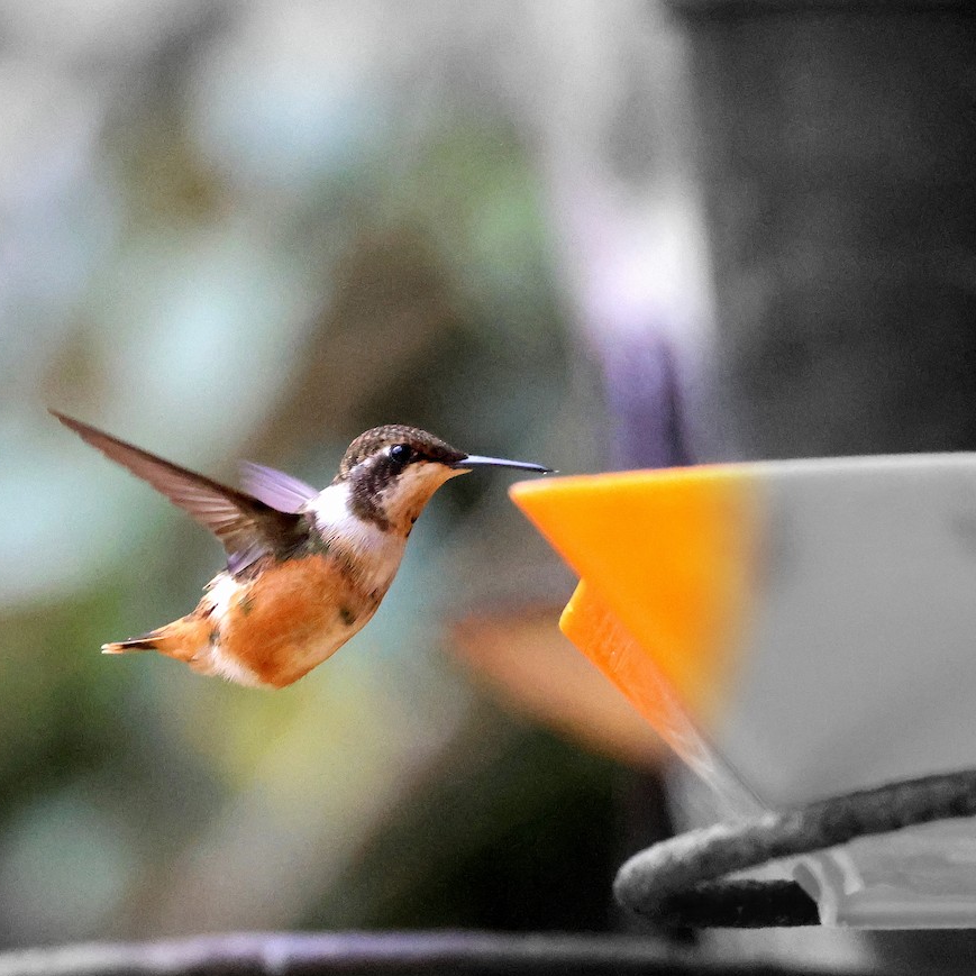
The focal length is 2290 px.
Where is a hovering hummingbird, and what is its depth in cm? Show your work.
Position in the image: (293, 552)
Opposite edges: (102, 645), (544, 466)
Span in the image = √((544 − 102)² + (645 − 466)²) = 477 px
Physical span ≈ 6.9 cm
Distance from the camera = focal length × physical span ÷ span in the image = 2290 × 6.9 ÷ 477 = 33.1 cm
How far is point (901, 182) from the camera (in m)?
0.471
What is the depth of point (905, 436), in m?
0.469
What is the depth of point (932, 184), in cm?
46.8
